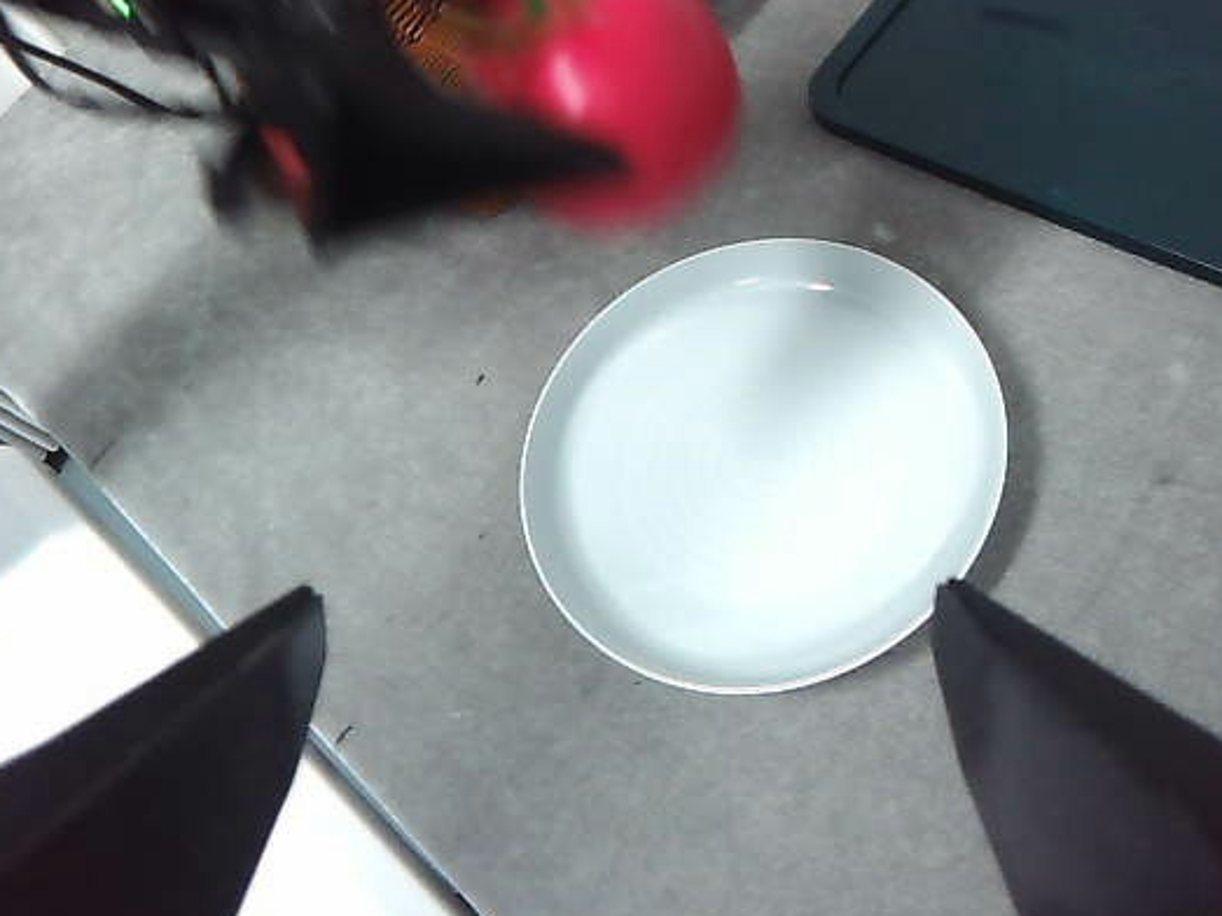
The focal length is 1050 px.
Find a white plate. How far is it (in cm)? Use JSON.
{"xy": [762, 459], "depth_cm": 40.4}
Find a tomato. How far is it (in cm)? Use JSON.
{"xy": [622, 64], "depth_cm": 26.8}
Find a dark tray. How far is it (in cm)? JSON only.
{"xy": [1132, 68], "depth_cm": 43.3}
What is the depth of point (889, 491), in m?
0.380
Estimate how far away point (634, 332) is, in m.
0.449
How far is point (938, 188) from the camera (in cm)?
44.2
